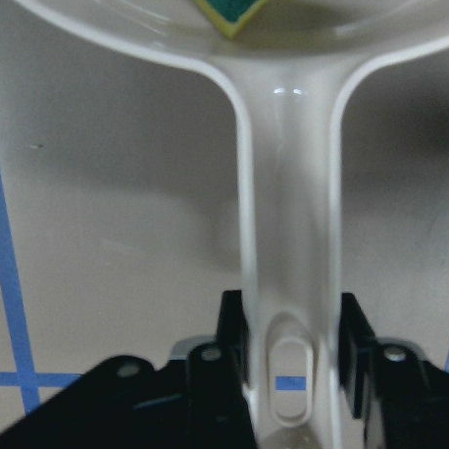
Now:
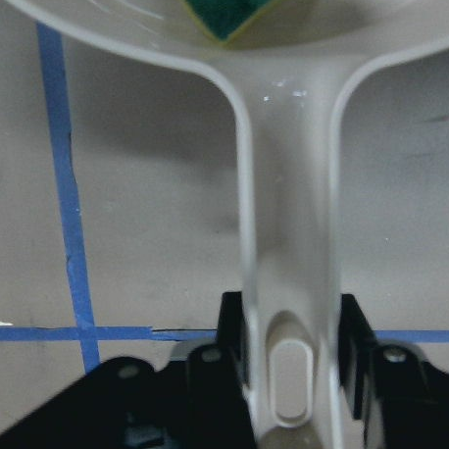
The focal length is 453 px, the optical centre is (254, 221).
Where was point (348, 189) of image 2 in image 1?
out of view
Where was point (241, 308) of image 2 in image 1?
on the gripper
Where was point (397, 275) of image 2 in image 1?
out of view
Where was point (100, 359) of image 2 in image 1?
out of view
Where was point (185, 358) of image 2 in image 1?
on the gripper
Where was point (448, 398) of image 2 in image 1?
on the gripper
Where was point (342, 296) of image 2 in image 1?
on the gripper
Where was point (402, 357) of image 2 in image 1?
on the gripper
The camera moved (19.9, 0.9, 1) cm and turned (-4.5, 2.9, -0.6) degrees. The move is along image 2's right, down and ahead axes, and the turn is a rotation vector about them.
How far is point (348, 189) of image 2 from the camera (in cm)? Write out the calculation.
Same point in image 1: out of view, so can't triangulate
Depth by eye ≈ 23.2 cm
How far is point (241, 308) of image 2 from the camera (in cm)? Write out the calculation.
Same point in image 1: it moves with the camera, so can't triangulate
Depth by eye ≈ 14.1 cm
